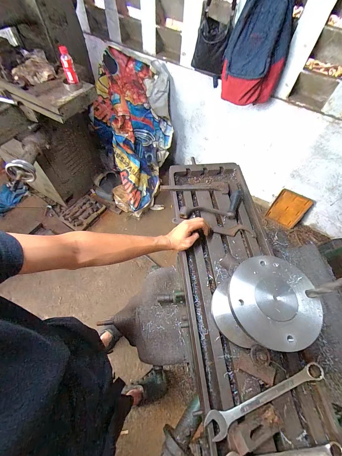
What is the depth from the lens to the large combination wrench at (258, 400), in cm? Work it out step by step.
Edge pixels: (205, 427), (311, 362)
Real size parallel to the image plane ≈ 25.7 cm
Size in the image = √((311 - 205)² + (427 - 362)²) = 124 px
Focal length ≈ 200 px
Distance from the camera = focal length × real size / size in the image = 200 × 25.7 / 124 = 41.5 cm
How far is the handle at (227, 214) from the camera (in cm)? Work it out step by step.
Edge pixels: (179, 217), (242, 196)
Real size parallel to the image plane ≈ 21.6 cm
Size in the image = √((242 - 179)² + (217 - 196)²) = 66 px
Distance from the camera = focal length × real size / size in the image = 200 × 21.6 / 66 = 65.5 cm
